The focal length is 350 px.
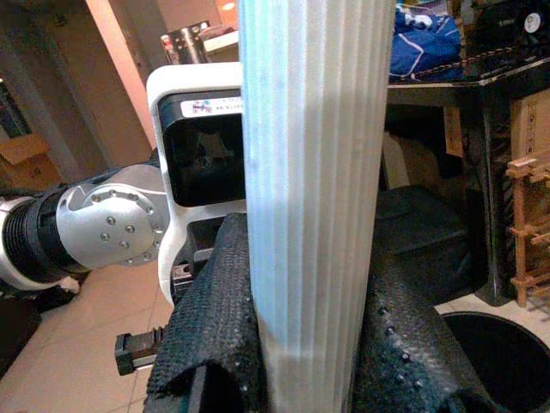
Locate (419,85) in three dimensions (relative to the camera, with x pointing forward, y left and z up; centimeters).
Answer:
(95.1, -40.3, 32.2)

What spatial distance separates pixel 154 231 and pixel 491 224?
0.979 m

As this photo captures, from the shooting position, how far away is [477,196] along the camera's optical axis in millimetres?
950

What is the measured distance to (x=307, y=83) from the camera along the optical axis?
6.6 centimetres

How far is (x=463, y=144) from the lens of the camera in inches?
36.29

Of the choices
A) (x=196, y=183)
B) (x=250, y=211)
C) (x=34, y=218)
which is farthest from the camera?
(x=34, y=218)

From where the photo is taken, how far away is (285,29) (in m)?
0.063

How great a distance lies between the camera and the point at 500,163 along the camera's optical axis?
87.7 centimetres

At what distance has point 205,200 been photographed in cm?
15.0

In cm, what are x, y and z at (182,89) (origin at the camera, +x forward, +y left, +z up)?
(12.3, 3.3, 4.0)

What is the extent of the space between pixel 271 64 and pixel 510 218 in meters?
1.071

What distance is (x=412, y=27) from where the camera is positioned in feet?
3.141

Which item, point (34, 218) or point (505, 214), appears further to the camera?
point (505, 214)

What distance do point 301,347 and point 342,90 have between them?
1.90 inches

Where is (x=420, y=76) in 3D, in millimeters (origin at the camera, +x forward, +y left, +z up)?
(981, -418, 360)

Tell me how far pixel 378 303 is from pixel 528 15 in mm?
1142

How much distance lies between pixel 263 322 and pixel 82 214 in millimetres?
203

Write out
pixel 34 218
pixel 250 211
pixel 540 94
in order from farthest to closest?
pixel 540 94 > pixel 34 218 > pixel 250 211

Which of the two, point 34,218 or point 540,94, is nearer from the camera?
point 34,218

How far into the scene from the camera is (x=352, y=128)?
69 millimetres

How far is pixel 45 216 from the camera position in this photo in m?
0.233

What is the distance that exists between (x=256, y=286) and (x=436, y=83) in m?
1.003

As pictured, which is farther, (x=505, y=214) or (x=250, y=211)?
(x=505, y=214)
